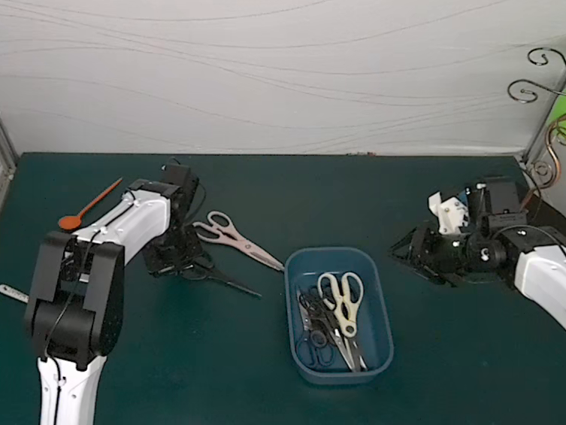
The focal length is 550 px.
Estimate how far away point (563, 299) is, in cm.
57.0
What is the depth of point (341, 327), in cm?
95.1
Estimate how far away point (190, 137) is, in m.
1.221
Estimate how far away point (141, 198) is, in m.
0.759
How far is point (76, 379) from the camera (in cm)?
61.1
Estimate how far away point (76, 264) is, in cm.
63.7
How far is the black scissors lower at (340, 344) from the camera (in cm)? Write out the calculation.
Endpoints: (324, 317), (355, 371)
Real size ≈ 10.1 cm
Apparent size = sqrt((355 - 324)^2 + (371 - 317)^2) = 62 px
Depth = focal length * real size / apparent size = 550 * 10.1 / 62 = 89.6 cm
